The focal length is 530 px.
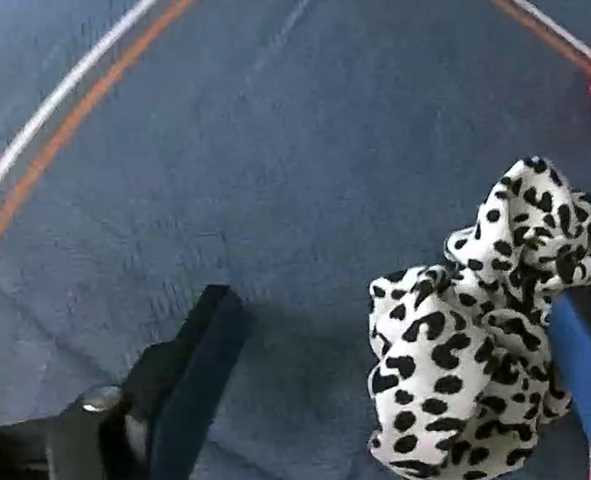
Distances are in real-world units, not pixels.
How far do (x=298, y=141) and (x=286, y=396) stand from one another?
6.8 cm

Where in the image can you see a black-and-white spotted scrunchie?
(480,322)

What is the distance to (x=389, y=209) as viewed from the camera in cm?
14.2

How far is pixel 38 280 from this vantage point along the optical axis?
0.422 feet

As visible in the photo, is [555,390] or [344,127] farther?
[344,127]

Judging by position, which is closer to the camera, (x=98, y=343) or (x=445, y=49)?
(x=98, y=343)

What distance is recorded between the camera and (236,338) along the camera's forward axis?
0.13 m

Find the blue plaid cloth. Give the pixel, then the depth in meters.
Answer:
(223, 100), 0.143 meters

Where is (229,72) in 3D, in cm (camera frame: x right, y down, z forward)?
(-2.0, -4.7, 14.4)

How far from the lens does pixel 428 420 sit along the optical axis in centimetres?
9.4

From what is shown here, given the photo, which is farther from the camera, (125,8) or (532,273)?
(125,8)

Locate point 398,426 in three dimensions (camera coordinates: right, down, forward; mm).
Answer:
(18, 36, 96)

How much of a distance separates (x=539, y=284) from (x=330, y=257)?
54 mm

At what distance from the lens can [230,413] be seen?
0.427 ft

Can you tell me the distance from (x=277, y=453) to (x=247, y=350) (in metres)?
0.03

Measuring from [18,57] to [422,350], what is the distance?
0.461ft

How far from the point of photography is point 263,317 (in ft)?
0.44

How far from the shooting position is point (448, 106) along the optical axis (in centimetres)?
15.0

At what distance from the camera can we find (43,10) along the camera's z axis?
0.472 feet
